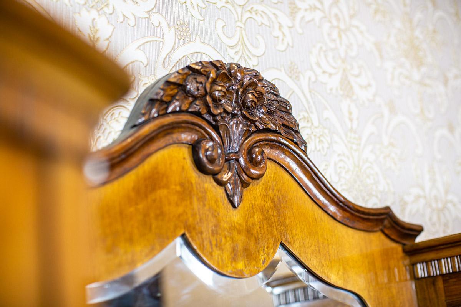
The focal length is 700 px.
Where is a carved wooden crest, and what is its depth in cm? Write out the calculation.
Position in the image: (226, 114)
Edges: (158, 80), (304, 149)
Size in the image = √((304 − 158)² + (149 − 80)²) = 161 px
Real size ≈ 25.0 cm
Depth = focal length × real size ÷ size in the image = 700 × 25.0 ÷ 161 = 108.7 cm
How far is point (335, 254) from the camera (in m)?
1.240
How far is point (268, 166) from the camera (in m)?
1.161
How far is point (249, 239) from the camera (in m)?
1.085
